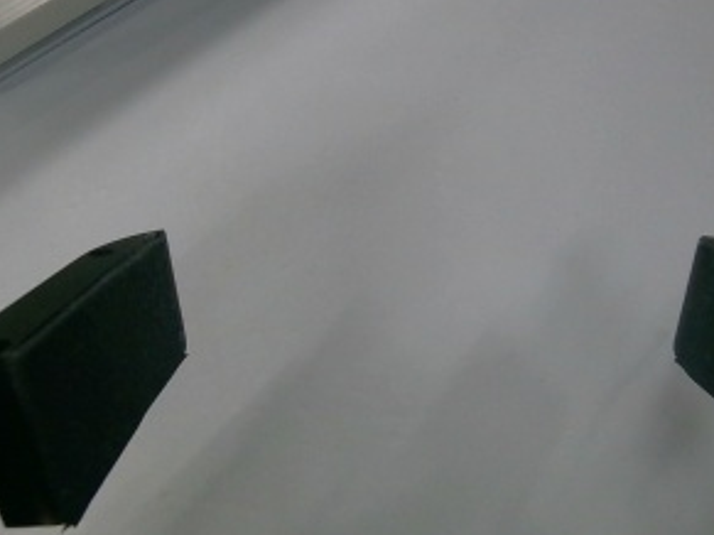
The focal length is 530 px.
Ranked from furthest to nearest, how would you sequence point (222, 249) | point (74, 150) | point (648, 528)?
point (74, 150)
point (222, 249)
point (648, 528)

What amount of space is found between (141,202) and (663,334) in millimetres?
143

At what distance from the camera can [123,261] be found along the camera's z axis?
0.271ft

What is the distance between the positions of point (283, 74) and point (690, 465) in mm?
155

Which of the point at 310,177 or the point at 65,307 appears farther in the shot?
the point at 310,177

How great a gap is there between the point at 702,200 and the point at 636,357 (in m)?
0.050

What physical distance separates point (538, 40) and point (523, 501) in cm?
13.8

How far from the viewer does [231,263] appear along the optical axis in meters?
0.144

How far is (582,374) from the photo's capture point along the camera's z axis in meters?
0.119

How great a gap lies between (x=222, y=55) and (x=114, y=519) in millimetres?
141

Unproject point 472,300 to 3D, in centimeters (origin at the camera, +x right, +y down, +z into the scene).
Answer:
(2.9, 0.8, 13.0)

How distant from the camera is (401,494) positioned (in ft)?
0.370

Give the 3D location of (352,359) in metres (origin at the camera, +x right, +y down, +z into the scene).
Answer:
(-0.001, 0.022, 0.128)

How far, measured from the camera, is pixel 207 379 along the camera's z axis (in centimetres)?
13.0

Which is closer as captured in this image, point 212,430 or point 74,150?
point 212,430

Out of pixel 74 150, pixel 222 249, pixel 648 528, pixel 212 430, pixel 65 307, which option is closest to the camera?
pixel 65 307

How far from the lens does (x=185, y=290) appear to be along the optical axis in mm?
142

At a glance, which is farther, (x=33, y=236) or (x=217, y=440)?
(x=33, y=236)

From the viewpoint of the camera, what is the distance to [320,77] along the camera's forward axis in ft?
0.562

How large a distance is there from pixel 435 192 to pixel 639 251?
0.055 metres

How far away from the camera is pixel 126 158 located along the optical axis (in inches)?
6.53

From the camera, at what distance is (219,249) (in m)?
0.147

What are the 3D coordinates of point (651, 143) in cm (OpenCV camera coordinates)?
(8.3, -3.5, 14.5)
